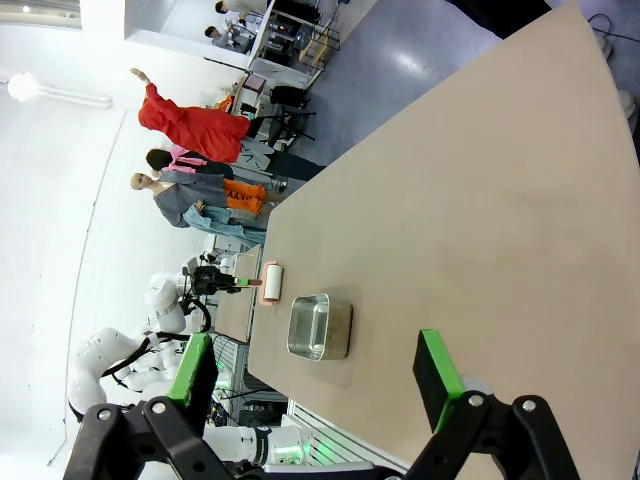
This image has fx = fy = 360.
| the spot at pixel x=35, y=290 depth value | 3.70 meters. |
| the spot at pixel x=295, y=67 distance from lens | 4.11 meters. |
| sensor-to-spot at pixel x=374, y=99 distance | 2.62 meters. |
| the spot at pixel x=306, y=28 to the spot at pixel x=267, y=341 depth separation | 2.81 meters. |
| the spot at pixel x=32, y=409 to the spot at pixel x=295, y=67 dist | 5.72 meters. |
